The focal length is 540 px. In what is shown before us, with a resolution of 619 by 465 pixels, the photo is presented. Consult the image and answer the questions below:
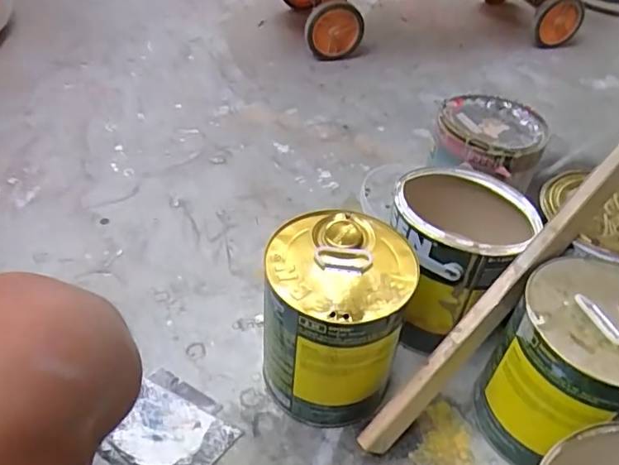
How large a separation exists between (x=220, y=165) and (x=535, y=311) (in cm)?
68.0

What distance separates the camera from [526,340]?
545mm

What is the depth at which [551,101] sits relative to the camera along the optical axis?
128.3cm

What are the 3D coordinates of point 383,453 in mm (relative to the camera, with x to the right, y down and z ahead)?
(88, 261, 638)

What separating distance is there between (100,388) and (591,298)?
48.8 centimetres

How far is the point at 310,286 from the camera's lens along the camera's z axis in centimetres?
55.4

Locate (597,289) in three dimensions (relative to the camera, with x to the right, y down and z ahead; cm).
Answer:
(30.5, 6.0, 57.0)

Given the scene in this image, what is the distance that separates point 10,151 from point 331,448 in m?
0.85

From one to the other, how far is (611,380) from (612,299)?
0.356ft

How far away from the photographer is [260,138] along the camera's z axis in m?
1.09

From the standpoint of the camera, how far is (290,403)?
65.3 cm

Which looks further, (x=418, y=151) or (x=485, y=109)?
(x=418, y=151)

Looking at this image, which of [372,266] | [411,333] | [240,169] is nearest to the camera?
[372,266]

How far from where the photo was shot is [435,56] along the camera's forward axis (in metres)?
1.31

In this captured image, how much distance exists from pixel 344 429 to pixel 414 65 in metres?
0.95

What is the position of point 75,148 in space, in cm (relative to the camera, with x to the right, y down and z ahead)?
(-46.1, -16.5, 107.1)

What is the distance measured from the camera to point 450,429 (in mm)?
662

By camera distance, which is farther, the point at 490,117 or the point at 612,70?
the point at 612,70

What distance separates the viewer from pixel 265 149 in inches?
41.91

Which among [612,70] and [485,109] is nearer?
[485,109]

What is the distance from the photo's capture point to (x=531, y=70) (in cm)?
137.7

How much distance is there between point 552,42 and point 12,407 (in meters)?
1.58

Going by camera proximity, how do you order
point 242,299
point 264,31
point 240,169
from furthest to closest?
point 264,31 → point 240,169 → point 242,299
